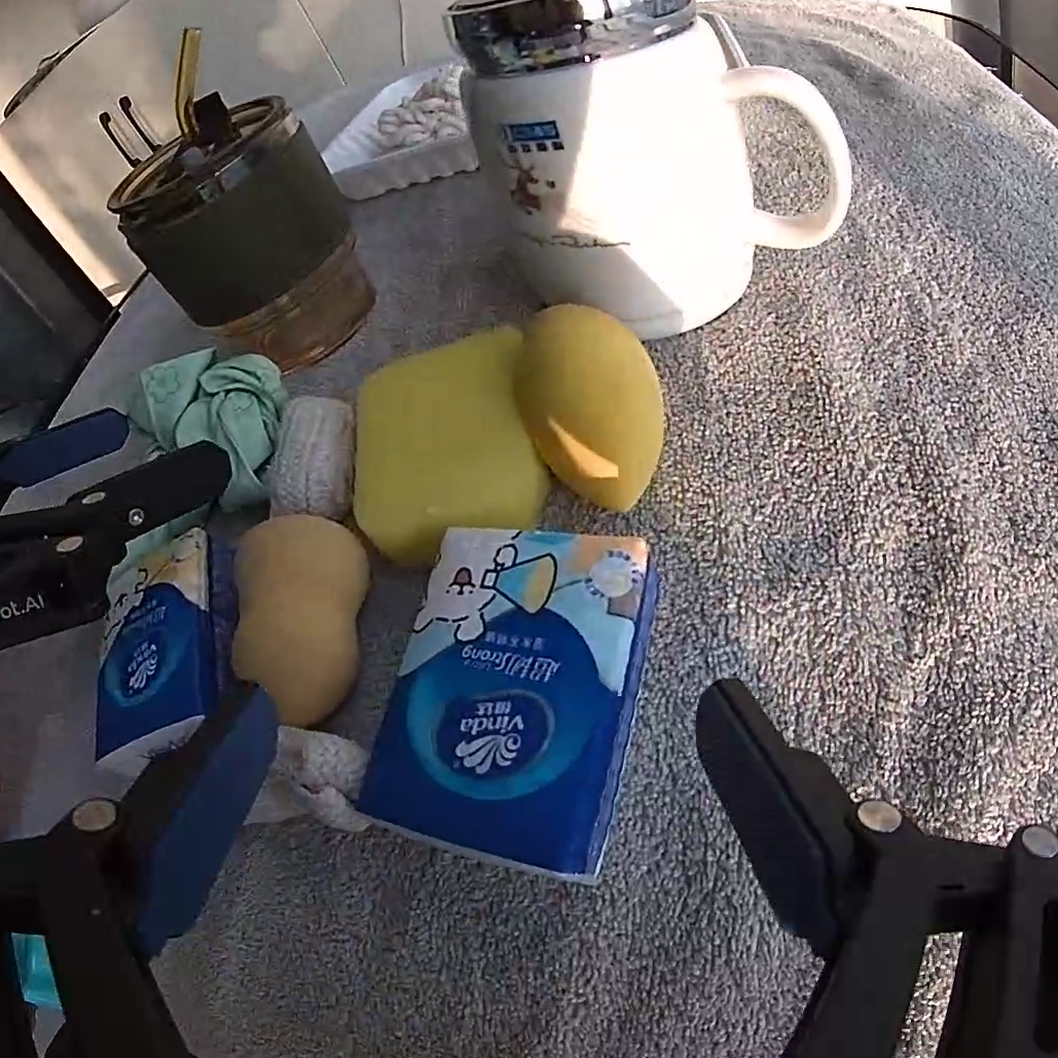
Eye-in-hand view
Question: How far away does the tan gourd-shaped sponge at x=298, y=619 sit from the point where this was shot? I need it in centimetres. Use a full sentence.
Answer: The camera is separated from the tan gourd-shaped sponge at x=298, y=619 by 15.6 centimetres.

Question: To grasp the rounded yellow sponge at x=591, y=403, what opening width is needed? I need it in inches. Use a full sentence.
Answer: Edge to edge, the rounded yellow sponge at x=591, y=403 spans 1.5 inches.

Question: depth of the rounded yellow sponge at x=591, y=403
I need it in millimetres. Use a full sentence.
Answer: The rounded yellow sponge at x=591, y=403 sits 157 millimetres from the camera.

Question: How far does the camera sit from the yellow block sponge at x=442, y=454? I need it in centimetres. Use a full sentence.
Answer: The z-distance from the camera to the yellow block sponge at x=442, y=454 is 17.4 centimetres.

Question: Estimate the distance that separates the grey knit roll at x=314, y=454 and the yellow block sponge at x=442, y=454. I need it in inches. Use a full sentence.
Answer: The estimated distance from the yellow block sponge at x=442, y=454 to the grey knit roll at x=314, y=454 is 2.1 inches.

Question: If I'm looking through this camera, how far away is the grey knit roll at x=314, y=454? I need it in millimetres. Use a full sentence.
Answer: The grey knit roll at x=314, y=454 appears at a camera distance of 201 millimetres.

